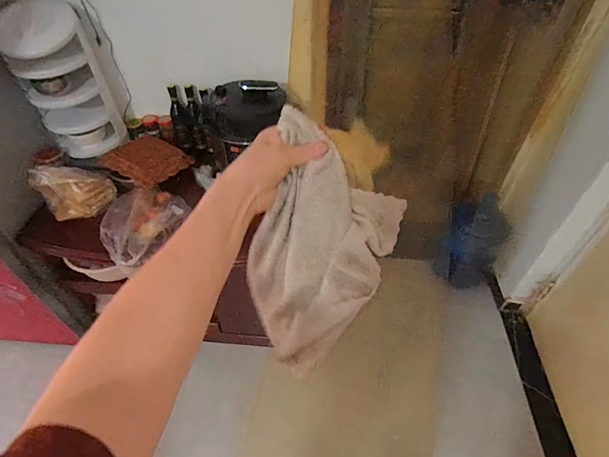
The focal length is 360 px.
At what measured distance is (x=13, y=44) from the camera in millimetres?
984

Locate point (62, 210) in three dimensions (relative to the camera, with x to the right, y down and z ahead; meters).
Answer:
(-0.756, -0.055, 1.110)

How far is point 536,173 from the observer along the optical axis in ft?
4.508

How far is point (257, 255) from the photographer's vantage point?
447 mm

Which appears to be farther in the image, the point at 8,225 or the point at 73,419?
the point at 8,225

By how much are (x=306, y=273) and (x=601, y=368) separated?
1297mm

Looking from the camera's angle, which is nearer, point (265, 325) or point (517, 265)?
point (265, 325)

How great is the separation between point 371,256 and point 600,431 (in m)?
1.309

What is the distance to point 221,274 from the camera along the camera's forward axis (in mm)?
342

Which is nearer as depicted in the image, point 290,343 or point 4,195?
point 290,343

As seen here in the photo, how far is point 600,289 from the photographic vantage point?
122.8 cm

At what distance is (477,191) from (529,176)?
31.5cm

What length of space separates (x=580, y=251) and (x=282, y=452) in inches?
49.81

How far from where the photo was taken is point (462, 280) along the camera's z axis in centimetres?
169.5

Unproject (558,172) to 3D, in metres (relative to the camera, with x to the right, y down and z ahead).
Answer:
(0.858, -0.189, 1.264)

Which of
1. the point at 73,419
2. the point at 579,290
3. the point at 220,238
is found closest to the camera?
the point at 73,419

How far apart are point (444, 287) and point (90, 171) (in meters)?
1.539

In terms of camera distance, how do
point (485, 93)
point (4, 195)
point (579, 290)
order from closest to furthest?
point (4, 195), point (579, 290), point (485, 93)

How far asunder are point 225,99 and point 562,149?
1.116m

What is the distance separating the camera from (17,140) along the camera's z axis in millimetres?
1136

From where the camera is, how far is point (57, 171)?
3.435ft

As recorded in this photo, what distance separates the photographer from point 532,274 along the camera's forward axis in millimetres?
1445

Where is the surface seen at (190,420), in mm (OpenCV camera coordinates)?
(-421, 709, 1327)
